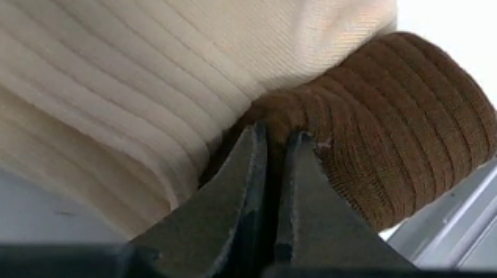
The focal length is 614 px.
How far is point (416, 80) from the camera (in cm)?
16.4
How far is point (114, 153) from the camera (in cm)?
13.4
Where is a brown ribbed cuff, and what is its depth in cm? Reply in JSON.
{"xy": [411, 130], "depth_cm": 15.6}
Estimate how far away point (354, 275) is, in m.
0.033
